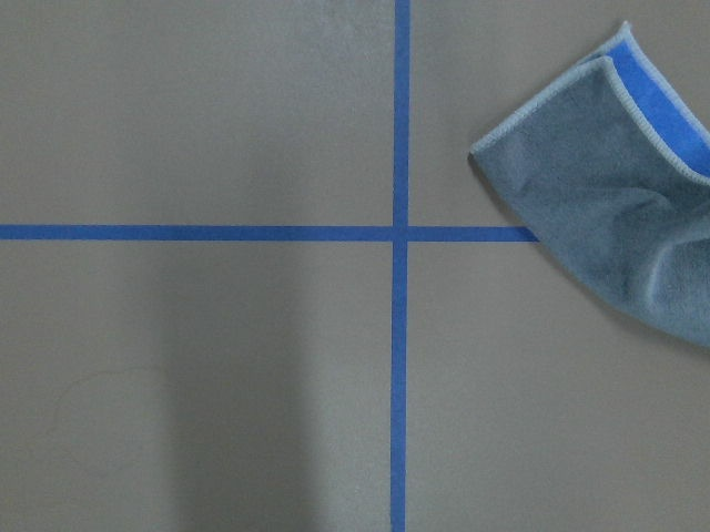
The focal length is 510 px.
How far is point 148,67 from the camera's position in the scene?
0.34 metres

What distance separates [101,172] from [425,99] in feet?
0.72

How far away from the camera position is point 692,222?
0.973 feet

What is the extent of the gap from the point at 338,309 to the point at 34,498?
0.24 m

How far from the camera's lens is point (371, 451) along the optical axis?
0.34 meters

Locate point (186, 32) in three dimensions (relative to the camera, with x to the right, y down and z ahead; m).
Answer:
(-0.112, -0.153, 0.338)

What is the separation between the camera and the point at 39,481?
0.34 m

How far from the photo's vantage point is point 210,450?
341 millimetres

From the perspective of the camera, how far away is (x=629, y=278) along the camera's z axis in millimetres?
320

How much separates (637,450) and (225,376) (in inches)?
10.88

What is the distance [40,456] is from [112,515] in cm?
6.3

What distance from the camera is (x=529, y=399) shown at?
338mm

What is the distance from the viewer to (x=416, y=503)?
0.34 m

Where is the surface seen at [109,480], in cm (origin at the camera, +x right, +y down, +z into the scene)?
(-16.5, 14.5, 34.2)

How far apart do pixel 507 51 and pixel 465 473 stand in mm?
280

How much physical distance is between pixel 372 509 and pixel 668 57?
35.8 centimetres

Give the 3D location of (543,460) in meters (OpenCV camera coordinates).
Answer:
(0.123, 0.130, 0.338)

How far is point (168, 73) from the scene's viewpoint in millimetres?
338
